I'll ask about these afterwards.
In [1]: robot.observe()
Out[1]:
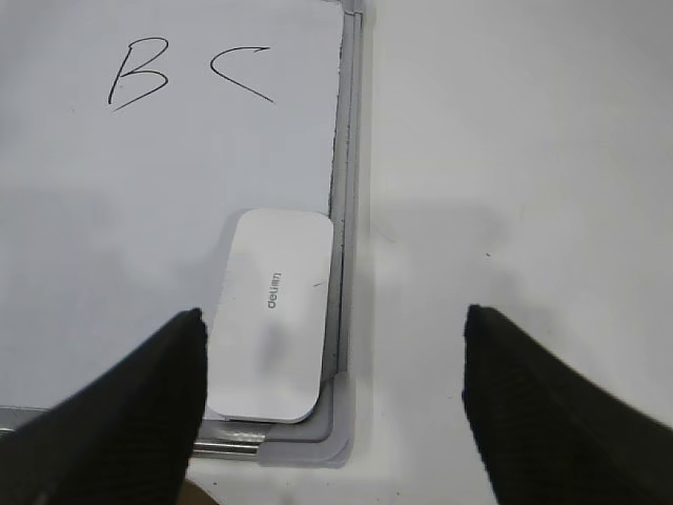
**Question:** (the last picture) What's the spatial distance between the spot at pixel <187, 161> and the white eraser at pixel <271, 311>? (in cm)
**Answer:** 16.3

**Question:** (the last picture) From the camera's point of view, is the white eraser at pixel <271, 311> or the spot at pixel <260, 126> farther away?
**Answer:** spot at pixel <260, 126>

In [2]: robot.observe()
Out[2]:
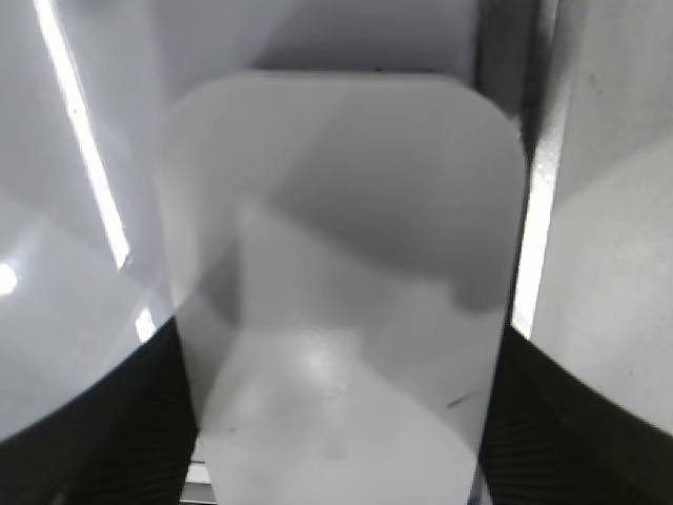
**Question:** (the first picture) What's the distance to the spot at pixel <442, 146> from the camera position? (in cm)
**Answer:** 42.1

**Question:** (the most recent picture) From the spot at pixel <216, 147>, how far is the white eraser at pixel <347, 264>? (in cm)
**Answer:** 2.9

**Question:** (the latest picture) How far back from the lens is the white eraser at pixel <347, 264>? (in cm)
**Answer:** 8.8

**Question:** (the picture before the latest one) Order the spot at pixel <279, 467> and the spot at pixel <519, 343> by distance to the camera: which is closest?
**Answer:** spot at pixel <519, 343>

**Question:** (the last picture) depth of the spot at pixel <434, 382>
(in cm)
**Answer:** 9.8

